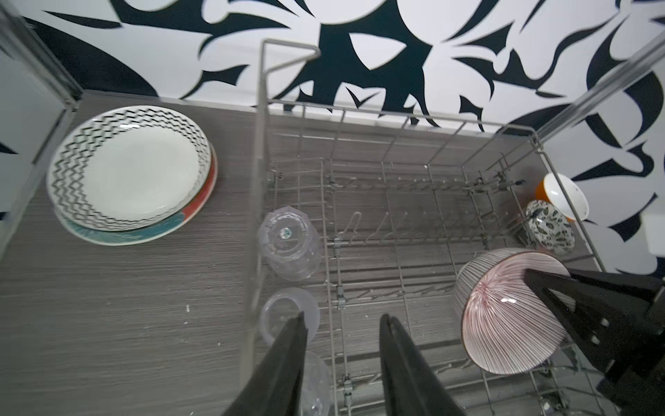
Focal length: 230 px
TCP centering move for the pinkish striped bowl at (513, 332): Right 18 cm; down 14 cm.
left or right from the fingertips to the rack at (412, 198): Right.
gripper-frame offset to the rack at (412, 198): Right 16 cm; down 14 cm; forward 40 cm.
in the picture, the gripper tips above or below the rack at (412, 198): Below.
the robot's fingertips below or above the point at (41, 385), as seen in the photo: Above.
